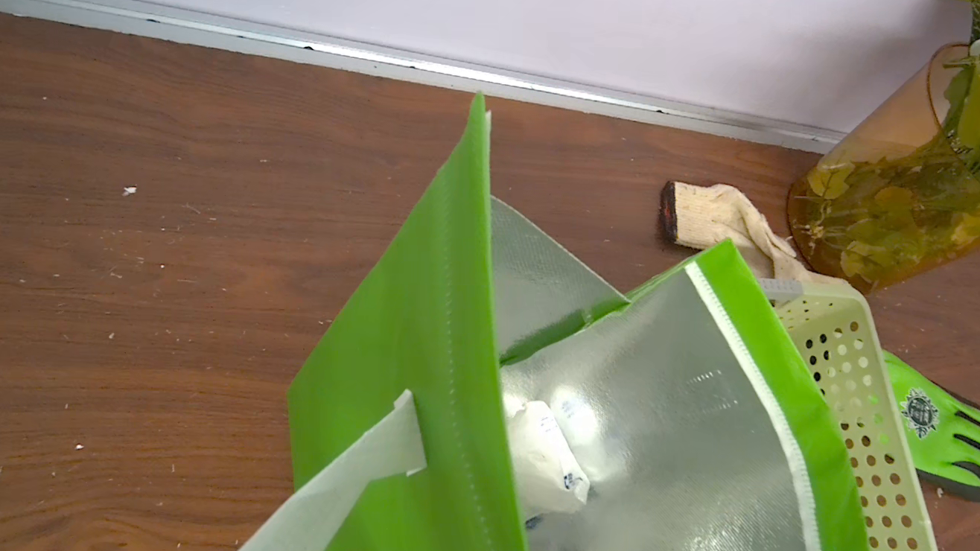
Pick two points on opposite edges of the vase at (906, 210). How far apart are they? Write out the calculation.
True span ≈ 14.5 cm
Edges: (868, 117), (931, 268)
Span in pixels = √((931 − 868)² + (268 − 117)²) = 164 px
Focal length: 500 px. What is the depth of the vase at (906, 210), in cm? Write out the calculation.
Depth = focal length × true span / span in pixels = 500 × 14.5 / 164 = 44.2 cm
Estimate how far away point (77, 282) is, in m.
0.349
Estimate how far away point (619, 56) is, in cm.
50.9
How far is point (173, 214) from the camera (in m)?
0.381
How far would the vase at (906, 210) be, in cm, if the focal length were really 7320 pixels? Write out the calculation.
Depth = focal length × true span / span in pixels = 7320 × 14.5 / 164 = 647.2 cm
